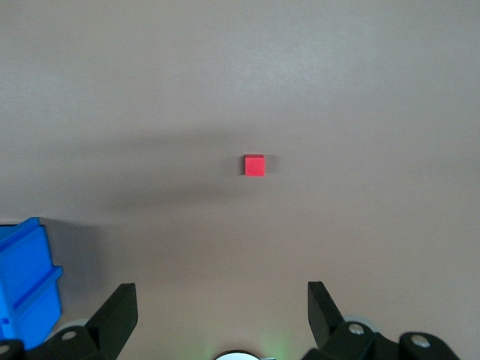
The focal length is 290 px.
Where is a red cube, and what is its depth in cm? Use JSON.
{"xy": [253, 161], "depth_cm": 53.9}
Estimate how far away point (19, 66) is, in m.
0.51
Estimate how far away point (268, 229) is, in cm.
60.8
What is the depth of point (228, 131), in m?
0.55
